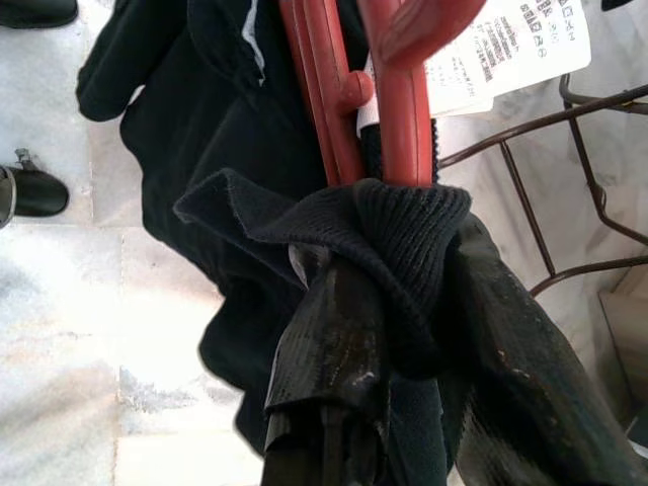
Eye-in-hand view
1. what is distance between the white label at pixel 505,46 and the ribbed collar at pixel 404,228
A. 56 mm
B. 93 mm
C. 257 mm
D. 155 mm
B
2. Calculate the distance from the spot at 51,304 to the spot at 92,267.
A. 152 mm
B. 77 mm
B
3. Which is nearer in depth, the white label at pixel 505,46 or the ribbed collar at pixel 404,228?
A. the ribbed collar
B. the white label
A
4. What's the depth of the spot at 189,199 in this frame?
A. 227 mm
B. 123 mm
B
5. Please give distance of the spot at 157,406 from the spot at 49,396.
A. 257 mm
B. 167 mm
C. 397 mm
B
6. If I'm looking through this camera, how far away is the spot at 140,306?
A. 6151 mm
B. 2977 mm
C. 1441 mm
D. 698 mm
D
